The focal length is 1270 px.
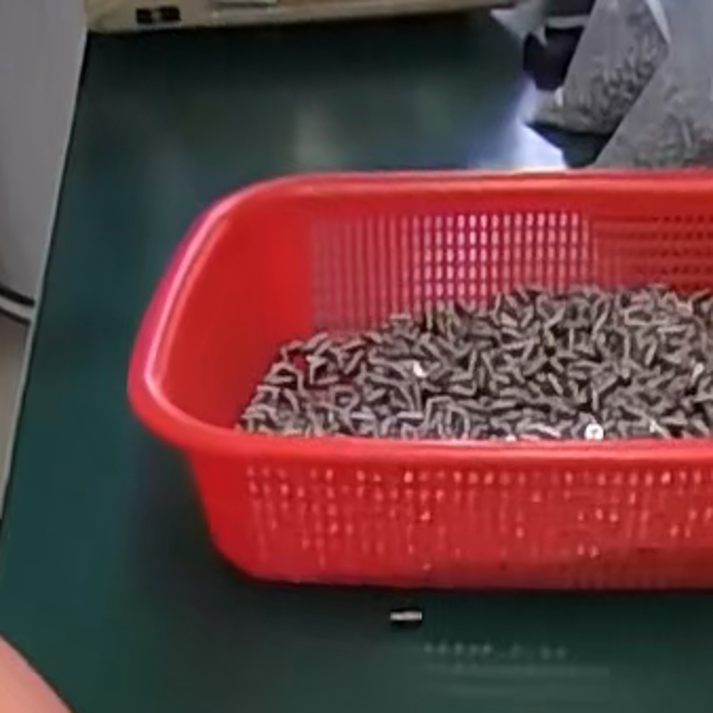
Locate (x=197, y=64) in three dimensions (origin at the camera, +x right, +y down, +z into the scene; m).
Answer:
(-0.127, -0.234, 1.041)

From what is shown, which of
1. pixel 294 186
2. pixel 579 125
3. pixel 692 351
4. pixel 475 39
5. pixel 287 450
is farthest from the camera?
pixel 475 39

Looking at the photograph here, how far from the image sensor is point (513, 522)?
39.8 cm

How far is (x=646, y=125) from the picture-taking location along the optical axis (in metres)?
0.66

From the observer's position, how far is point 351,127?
1.02 metres

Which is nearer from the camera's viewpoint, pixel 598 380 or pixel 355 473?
pixel 355 473

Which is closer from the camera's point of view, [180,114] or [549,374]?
[549,374]

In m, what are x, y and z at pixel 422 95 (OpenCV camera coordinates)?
(0.050, -0.195, 0.960)

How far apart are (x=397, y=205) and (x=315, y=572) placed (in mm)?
201

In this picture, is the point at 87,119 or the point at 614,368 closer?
the point at 614,368

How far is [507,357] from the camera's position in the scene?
0.52 m

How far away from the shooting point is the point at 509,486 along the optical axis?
1.269ft

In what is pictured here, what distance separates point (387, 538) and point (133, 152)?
0.78m

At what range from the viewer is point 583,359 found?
0.51 metres

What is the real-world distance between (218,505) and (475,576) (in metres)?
0.09

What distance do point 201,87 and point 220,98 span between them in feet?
0.06

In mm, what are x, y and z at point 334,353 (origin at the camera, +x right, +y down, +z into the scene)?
(-9, -1, 552)

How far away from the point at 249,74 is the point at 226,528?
2.179 ft

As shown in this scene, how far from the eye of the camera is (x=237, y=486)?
40.6 cm

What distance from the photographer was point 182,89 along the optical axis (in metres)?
1.07

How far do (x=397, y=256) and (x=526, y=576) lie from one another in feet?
0.65

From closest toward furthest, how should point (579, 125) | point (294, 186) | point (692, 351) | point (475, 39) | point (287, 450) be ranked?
point (287, 450) < point (692, 351) < point (294, 186) < point (579, 125) < point (475, 39)

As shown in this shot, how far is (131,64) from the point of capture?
3.488 ft
